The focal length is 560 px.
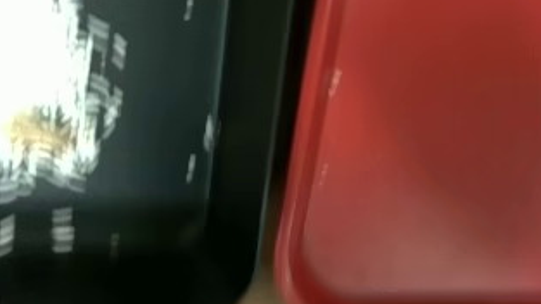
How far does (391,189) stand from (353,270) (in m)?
0.038

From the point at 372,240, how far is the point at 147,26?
0.404 ft

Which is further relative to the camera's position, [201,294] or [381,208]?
[381,208]

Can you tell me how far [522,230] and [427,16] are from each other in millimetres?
112

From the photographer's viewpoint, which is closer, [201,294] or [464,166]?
[201,294]

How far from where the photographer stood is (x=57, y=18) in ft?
0.559

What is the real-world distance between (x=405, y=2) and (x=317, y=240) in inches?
3.84

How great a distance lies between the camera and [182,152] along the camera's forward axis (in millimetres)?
197

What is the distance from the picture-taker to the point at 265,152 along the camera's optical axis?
6.83 inches

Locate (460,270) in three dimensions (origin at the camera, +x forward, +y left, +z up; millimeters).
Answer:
(249, -85, -52)

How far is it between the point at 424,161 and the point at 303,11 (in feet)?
0.265

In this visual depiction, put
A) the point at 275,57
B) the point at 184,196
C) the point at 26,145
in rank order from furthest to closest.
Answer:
the point at 184,196
the point at 26,145
the point at 275,57

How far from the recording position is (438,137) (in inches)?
8.65

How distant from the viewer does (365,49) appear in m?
0.199

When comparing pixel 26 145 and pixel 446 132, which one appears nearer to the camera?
pixel 26 145

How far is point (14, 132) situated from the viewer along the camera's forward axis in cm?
18.0

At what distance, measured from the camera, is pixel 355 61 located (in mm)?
200

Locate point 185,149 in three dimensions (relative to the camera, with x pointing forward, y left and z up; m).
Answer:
(0.197, 0.029, 0.001)

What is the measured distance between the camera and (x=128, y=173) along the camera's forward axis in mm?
195

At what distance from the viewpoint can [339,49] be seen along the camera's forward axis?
0.646 feet

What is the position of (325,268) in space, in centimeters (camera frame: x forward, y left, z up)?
(23.1, -2.3, -4.7)

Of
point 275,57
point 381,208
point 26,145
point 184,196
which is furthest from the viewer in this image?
point 381,208
